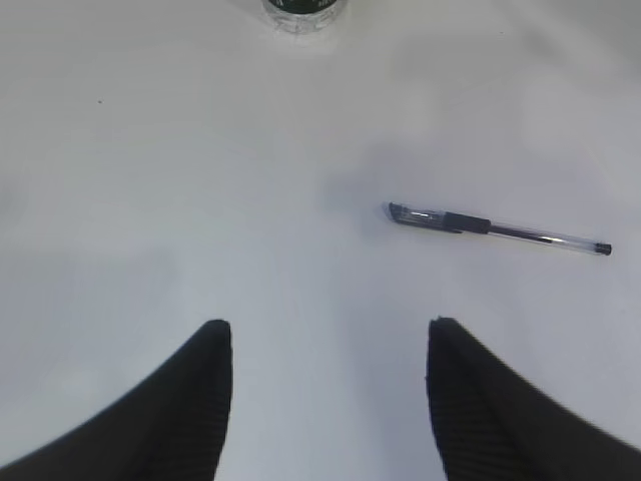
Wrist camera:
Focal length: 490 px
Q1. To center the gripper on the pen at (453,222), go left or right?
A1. right

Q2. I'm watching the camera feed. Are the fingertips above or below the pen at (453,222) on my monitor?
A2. below

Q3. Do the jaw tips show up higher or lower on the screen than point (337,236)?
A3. lower

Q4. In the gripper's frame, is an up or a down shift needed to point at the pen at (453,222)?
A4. down

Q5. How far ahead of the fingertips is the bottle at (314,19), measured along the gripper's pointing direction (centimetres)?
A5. 27.4

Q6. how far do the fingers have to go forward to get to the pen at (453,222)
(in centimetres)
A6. 20.7

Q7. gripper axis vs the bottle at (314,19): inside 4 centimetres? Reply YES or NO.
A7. NO

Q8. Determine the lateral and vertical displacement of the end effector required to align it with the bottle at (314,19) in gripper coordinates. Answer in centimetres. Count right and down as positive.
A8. -0.8, -8.2

